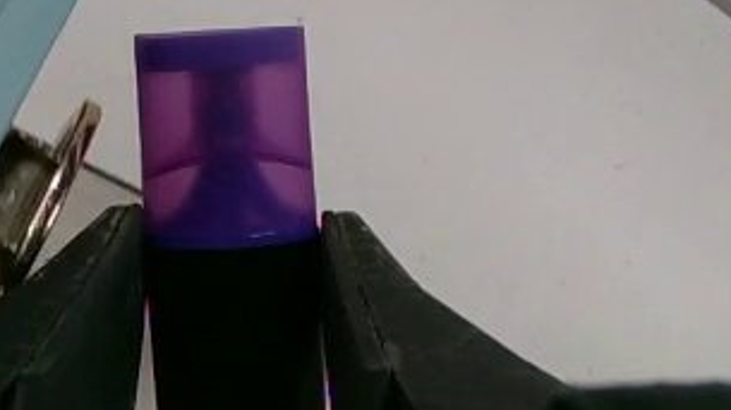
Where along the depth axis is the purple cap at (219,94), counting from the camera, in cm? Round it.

around 14 cm

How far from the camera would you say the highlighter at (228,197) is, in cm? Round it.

around 14 cm

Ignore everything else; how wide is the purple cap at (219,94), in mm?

around 25 mm

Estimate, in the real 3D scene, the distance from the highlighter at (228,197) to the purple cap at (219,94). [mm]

around 15 mm

